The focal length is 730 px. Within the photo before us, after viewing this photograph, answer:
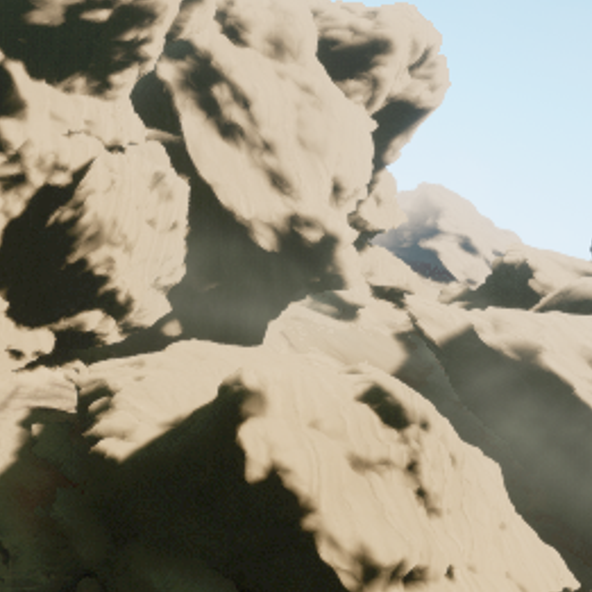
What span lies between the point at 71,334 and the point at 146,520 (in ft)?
76.5

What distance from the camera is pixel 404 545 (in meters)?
34.8

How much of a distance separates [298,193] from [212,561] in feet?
142

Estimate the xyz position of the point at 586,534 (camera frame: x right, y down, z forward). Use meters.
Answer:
(21.47, 16.76, 58.70)

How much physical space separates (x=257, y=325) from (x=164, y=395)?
3249 centimetres

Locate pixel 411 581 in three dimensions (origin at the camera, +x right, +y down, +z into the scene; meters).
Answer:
(5.22, 12.36, 36.31)

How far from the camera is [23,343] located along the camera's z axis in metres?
53.7

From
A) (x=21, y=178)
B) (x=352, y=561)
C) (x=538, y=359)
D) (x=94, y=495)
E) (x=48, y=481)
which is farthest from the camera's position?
(x=538, y=359)

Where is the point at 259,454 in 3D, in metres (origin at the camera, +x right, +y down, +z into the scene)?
(-1.61, 6.59, 34.26)

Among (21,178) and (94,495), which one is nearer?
(94,495)

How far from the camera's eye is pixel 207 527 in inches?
1485

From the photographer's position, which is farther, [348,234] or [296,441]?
[348,234]

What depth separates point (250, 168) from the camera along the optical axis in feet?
242

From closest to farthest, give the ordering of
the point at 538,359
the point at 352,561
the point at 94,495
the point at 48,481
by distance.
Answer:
the point at 352,561
the point at 94,495
the point at 48,481
the point at 538,359

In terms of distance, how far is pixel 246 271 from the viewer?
7312cm

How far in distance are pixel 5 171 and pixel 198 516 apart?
88.3ft

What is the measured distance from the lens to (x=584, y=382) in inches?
2625

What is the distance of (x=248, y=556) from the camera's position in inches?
1508

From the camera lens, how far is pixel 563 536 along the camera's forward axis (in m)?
61.5

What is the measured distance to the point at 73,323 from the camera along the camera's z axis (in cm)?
5669

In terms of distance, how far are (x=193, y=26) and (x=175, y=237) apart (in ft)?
63.4

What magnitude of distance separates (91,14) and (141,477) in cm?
3364

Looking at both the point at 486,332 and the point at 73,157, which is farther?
the point at 486,332
